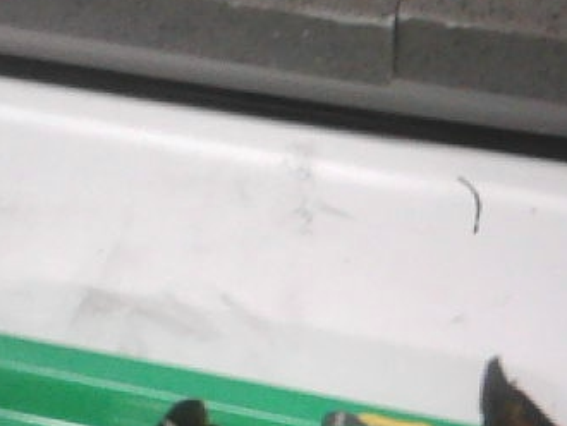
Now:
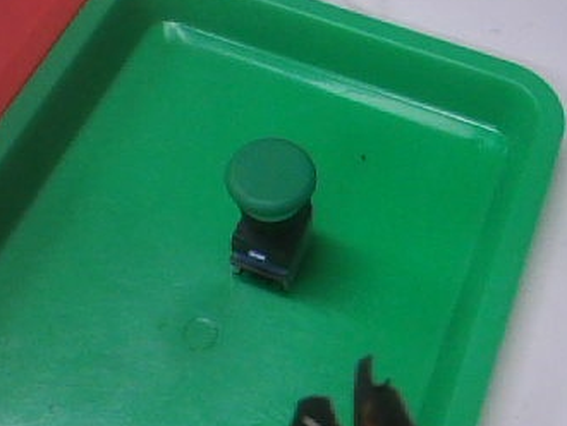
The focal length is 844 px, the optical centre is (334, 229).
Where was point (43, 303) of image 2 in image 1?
out of view
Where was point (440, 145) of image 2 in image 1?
out of view
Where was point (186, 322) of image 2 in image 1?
out of view
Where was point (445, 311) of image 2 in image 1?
out of view
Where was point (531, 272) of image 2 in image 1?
out of view
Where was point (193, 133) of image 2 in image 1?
out of view
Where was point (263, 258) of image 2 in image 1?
out of view
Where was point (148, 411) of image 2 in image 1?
out of view
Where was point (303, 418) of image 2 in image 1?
on the gripper
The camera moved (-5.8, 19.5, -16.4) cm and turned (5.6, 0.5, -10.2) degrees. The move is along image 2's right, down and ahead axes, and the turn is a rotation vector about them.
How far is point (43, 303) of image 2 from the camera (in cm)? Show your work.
In image 1: out of view, so can't triangulate
Estimated depth ≈ 39.4 cm
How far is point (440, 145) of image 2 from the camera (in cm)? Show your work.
In image 1: out of view, so can't triangulate
Estimated depth ≈ 45.5 cm
